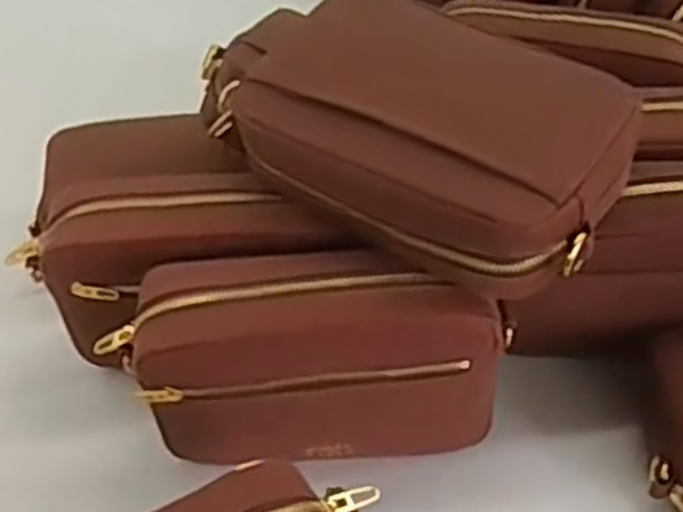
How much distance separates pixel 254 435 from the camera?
0.48 meters

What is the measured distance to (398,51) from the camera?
477 millimetres

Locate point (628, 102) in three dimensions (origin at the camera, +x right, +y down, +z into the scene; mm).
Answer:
(136, -73, 440)

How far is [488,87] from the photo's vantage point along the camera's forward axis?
458mm

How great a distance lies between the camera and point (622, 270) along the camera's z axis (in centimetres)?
47.3

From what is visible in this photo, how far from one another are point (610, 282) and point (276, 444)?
19.6 centimetres

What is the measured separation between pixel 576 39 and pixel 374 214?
0.24 m

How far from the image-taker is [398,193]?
1.466 feet

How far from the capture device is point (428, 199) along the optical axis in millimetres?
440

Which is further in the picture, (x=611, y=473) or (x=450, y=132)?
(x=611, y=473)

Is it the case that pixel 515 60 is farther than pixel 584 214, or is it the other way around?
pixel 515 60

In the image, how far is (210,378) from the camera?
0.45 m

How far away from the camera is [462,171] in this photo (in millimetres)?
439

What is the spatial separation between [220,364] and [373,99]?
15.4 cm

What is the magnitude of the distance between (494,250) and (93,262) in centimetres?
22.6

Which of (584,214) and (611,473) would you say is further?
(611,473)

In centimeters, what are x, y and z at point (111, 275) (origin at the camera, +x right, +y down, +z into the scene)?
(-13.0, 1.1, 50.8)

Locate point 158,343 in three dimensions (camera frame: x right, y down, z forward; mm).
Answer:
(-93, 44, 454)

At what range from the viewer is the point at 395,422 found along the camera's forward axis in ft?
1.58

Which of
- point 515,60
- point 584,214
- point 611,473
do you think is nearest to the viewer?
point 584,214

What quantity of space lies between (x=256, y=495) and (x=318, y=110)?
19.9cm

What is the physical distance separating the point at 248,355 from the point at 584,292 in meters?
0.18

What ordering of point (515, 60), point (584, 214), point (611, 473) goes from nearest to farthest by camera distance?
point (584, 214) → point (515, 60) → point (611, 473)
